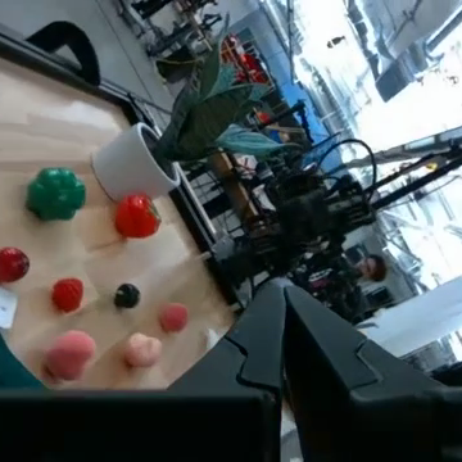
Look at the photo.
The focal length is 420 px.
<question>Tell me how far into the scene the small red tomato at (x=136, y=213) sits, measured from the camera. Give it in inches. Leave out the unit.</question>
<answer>19.4</answer>
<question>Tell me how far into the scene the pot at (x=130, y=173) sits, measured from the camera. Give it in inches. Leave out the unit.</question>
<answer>20.3</answer>
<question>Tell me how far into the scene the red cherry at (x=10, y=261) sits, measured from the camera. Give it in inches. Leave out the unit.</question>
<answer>11.3</answer>
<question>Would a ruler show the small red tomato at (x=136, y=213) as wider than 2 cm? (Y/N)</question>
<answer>Y.</answer>
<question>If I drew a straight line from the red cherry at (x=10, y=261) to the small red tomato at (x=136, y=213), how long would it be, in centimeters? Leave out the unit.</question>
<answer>21.2</answer>
